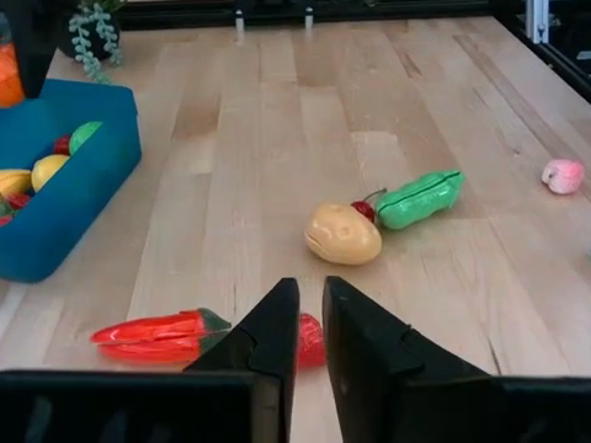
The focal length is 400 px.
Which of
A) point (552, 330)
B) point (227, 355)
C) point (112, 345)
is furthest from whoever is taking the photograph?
point (552, 330)

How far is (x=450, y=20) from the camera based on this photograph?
634 mm

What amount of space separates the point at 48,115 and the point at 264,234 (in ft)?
0.85

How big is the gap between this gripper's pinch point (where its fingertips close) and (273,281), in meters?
0.18

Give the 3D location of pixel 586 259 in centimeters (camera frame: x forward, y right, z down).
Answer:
(30.8, 21.8, 2.8)

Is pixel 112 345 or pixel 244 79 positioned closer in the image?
pixel 112 345

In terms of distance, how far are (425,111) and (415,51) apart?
15.6 centimetres

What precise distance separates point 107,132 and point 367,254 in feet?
0.75

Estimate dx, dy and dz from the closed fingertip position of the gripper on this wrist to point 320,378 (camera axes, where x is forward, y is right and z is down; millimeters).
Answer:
(131, 11, 75)

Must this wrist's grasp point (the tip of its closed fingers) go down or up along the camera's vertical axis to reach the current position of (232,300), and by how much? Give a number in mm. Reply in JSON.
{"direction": "down", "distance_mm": 35}

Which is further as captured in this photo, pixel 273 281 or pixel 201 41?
pixel 201 41

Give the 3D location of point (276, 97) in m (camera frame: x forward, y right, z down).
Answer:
(0.471, -0.023, -0.146)

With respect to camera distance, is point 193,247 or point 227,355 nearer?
point 227,355

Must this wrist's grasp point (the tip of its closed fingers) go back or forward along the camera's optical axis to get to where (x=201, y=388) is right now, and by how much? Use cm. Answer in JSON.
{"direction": "back", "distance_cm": 7.5}

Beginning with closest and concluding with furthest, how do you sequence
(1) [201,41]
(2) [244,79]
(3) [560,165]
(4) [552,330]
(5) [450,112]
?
(4) [552,330]
(3) [560,165]
(5) [450,112]
(2) [244,79]
(1) [201,41]

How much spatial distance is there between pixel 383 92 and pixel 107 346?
401 millimetres

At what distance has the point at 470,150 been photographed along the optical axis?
0.40 m

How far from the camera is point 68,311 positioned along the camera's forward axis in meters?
0.27

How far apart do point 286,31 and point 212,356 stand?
0.63 metres

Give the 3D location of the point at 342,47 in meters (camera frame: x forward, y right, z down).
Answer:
(0.568, 0.066, -0.246)

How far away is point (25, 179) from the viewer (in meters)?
0.33

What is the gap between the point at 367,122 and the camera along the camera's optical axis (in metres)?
0.43

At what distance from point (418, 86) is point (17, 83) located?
41.4cm

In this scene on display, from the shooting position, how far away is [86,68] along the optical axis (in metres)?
0.49

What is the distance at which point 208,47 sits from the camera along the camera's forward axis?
0.57m

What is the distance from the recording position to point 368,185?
0.36 metres

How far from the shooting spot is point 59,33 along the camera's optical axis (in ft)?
0.99
